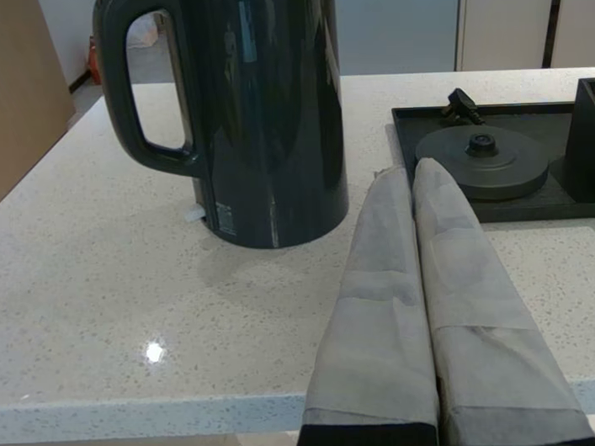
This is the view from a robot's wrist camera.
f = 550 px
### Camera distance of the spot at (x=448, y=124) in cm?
Around 68.0 centimetres

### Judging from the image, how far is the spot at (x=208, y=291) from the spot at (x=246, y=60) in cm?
Around 18.7 centimetres

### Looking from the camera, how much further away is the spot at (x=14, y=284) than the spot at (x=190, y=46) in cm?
Around 8.0 centimetres

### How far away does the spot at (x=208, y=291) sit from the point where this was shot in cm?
Around 46.5 centimetres

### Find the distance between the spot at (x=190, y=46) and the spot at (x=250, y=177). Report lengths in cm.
Around 11.2 centimetres

